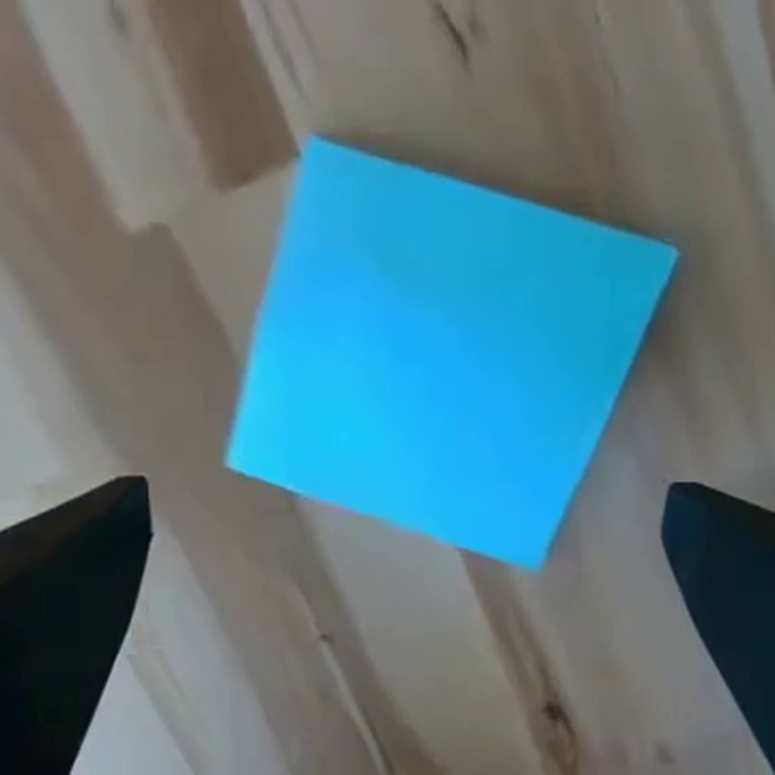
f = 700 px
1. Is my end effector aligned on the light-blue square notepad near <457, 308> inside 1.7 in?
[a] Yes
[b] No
a
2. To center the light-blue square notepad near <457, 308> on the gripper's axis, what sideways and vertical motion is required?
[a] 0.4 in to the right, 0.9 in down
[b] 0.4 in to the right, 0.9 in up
b
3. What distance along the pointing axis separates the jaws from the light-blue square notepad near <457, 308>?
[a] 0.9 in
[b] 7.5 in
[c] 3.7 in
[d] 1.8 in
d
